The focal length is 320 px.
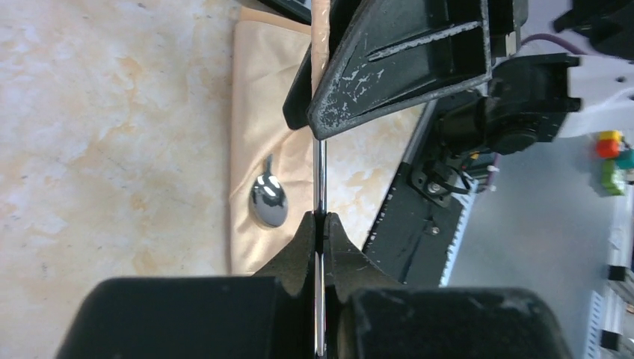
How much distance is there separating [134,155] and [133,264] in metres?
0.086

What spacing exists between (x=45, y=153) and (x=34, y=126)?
0.070ft

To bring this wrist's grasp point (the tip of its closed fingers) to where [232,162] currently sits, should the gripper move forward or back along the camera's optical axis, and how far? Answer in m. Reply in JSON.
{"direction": "forward", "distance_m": 0.140}

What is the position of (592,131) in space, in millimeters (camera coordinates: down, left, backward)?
(-46, -256, -302)

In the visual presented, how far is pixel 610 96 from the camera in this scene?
0.280 m

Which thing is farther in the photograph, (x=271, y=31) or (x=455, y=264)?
(x=455, y=264)

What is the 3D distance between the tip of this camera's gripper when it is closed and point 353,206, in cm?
20.8

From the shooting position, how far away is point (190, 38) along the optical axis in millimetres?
293

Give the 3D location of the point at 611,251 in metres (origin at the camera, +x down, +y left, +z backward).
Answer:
(0.142, -0.569, -0.629)

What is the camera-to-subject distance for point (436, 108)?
43.0cm

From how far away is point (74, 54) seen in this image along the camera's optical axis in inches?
9.76

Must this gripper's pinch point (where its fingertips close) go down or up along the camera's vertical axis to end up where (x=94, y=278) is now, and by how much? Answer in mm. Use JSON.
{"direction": "down", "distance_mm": 54}

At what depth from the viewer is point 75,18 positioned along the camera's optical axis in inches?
9.88

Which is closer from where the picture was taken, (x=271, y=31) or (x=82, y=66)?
(x=82, y=66)

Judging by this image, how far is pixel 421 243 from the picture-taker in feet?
1.275

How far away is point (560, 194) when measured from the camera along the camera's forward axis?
0.566 m

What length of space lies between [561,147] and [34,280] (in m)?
0.746

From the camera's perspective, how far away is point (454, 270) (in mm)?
409

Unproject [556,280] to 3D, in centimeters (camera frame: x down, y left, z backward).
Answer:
(16.5, -38.4, -52.3)

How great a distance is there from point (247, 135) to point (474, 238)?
1.093 ft

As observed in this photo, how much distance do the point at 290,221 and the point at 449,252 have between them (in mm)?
225

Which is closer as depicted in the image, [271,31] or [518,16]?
[518,16]

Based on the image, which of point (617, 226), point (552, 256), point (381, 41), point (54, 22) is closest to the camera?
point (381, 41)

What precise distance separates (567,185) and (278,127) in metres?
0.564

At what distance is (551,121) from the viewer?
0.995 ft

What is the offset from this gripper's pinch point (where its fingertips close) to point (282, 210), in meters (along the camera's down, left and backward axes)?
(0.009, 0.036, -0.146)

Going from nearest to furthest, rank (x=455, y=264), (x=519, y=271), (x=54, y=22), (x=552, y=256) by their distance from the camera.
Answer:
(x=54, y=22) < (x=455, y=264) < (x=519, y=271) < (x=552, y=256)
